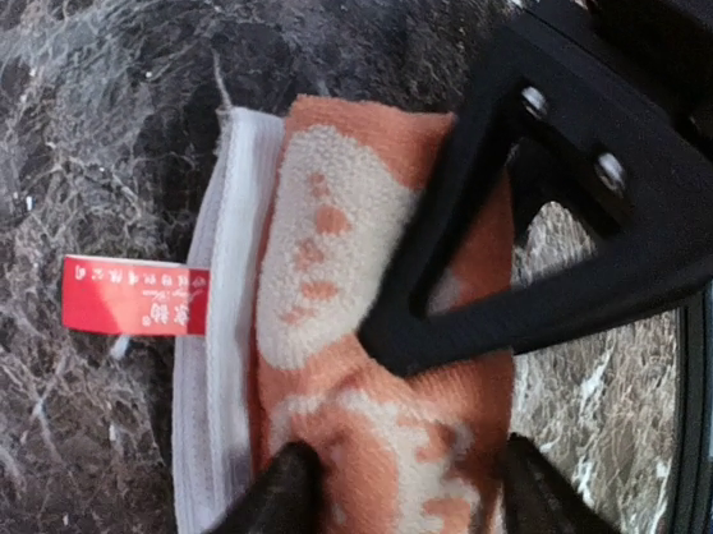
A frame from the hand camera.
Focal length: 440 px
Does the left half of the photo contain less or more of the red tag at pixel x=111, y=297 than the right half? more
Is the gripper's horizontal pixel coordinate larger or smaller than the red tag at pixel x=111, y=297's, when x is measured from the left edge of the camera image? larger
